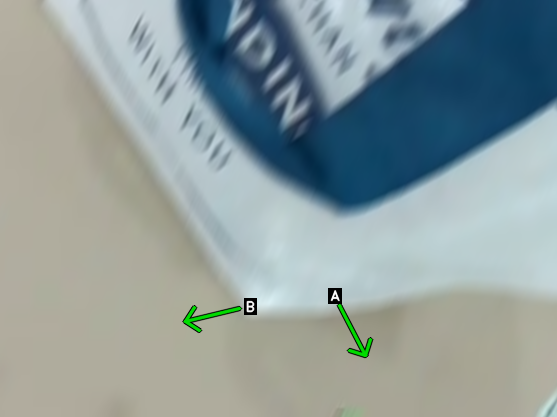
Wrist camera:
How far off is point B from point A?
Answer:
11.6 centimeters
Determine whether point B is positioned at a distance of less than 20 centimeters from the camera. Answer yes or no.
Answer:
no
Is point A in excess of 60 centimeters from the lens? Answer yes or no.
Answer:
no
